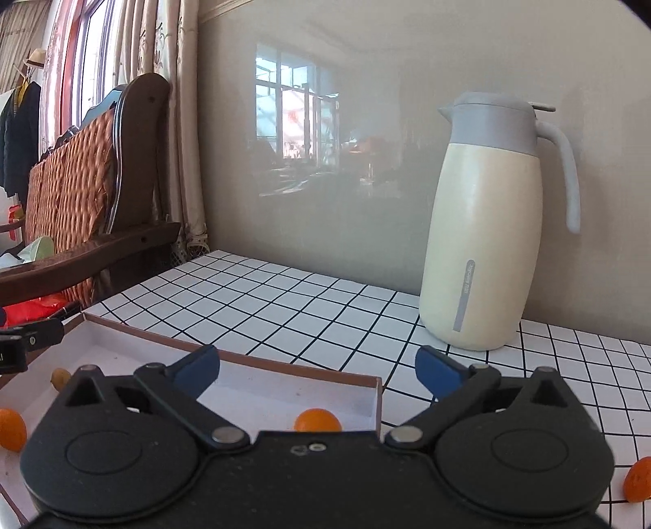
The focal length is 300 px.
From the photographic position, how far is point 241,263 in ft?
1.788

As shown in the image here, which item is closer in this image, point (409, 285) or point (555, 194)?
point (555, 194)

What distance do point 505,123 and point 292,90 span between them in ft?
1.205

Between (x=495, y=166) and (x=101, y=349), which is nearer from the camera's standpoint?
(x=495, y=166)

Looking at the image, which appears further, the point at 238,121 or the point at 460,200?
the point at 238,121

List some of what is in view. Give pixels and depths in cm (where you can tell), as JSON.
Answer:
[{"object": "cream jug", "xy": [484, 228], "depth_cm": 25.8}, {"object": "yellowish-brown fruit", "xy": [60, 377]}, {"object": "orange fruit", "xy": [317, 421]}, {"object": "box", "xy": [265, 401], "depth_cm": 23.8}]

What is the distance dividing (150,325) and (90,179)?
17.29 inches

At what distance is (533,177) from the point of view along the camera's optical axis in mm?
233

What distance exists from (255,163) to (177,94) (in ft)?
0.835

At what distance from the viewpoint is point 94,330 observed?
0.917ft

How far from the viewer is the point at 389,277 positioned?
0.480m

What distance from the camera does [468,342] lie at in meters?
0.297

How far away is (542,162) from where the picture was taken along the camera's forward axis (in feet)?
0.990

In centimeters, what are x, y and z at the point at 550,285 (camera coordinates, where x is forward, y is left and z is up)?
(34.6, -33.7, -1.2)

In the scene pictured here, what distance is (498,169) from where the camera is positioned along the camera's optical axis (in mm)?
236

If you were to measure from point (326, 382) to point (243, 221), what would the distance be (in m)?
0.454

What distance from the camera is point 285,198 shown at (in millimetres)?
535

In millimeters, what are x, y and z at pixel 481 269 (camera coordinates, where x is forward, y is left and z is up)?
(267, -161, 8)
